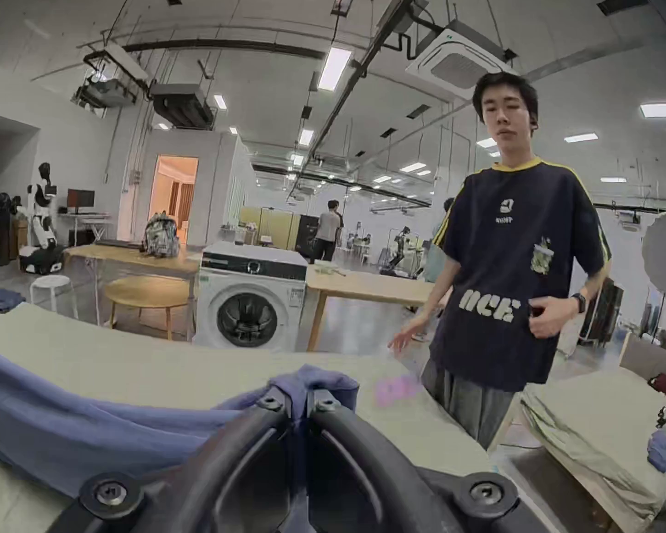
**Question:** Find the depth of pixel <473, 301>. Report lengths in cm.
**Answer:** Approximately 65.6 centimeters.

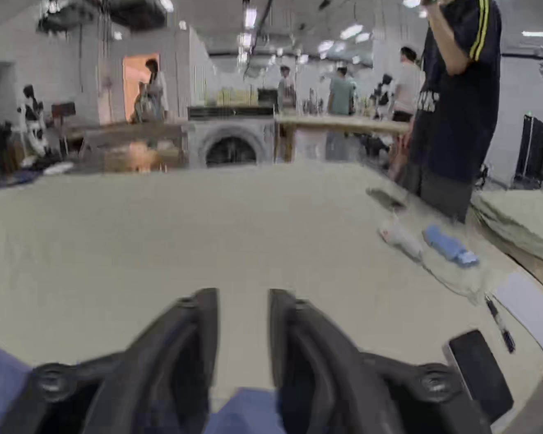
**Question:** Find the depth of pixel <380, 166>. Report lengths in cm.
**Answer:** Approximately 355.5 centimeters.

